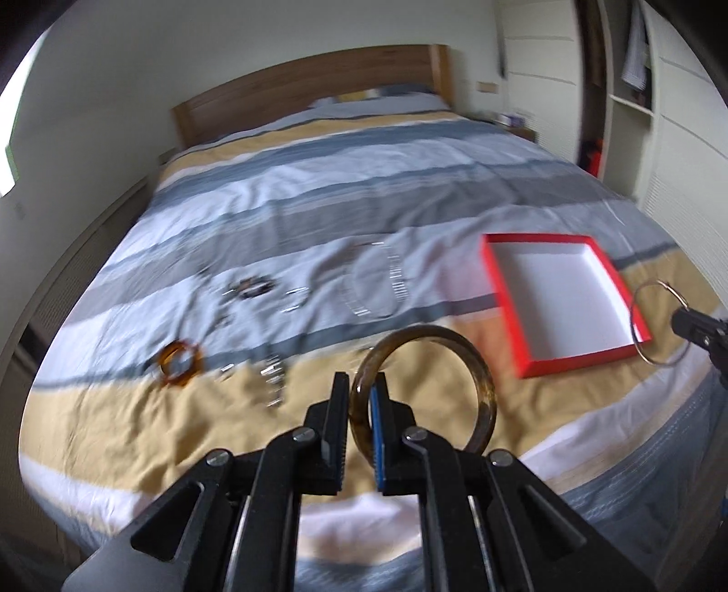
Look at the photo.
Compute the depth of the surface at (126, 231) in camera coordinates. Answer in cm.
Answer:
Approx. 133.5 centimetres.
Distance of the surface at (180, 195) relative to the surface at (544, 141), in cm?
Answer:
Approx. 210.0 centimetres.
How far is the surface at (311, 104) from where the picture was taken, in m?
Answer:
Approx. 1.405 metres.
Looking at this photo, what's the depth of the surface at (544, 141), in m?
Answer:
Approx. 1.299 metres.
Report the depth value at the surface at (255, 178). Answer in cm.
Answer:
Approx. 82.2 centimetres.
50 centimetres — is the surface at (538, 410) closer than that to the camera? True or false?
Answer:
True.
